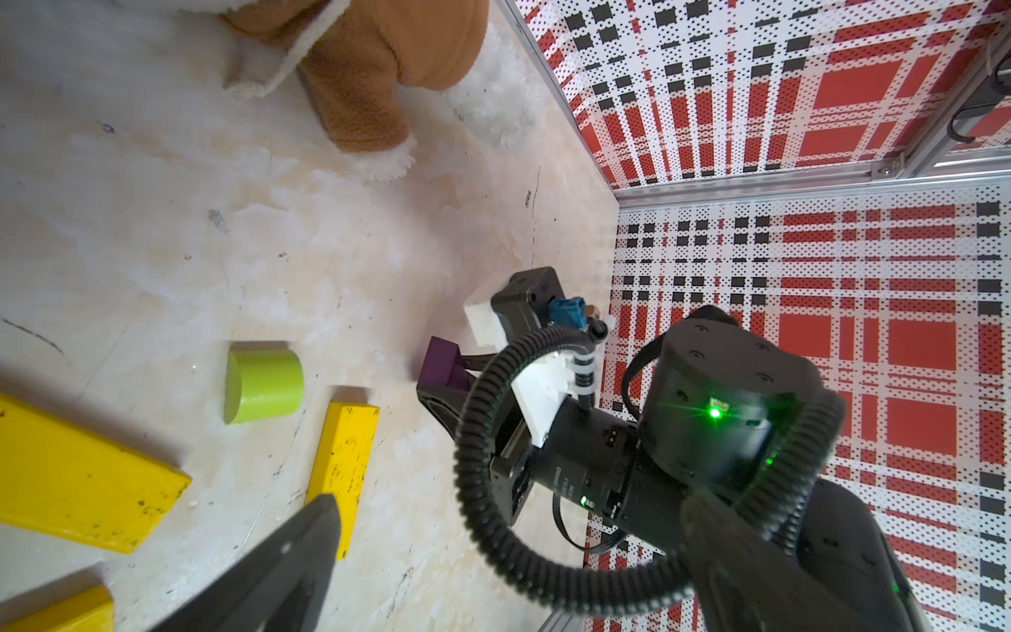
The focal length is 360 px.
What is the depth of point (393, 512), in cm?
27.3
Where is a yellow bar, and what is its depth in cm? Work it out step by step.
Pixel: (345, 454)
Edges: (311, 473), (363, 485)
Apparent size = √((363 - 311)² + (485 - 473)²) = 53 px
Physical size ≈ 3.2 cm
Distance = focal length · physical size / apparent size = 360 · 3.2 / 53 = 21.7 cm
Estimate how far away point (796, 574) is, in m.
0.065
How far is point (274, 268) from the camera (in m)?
0.192
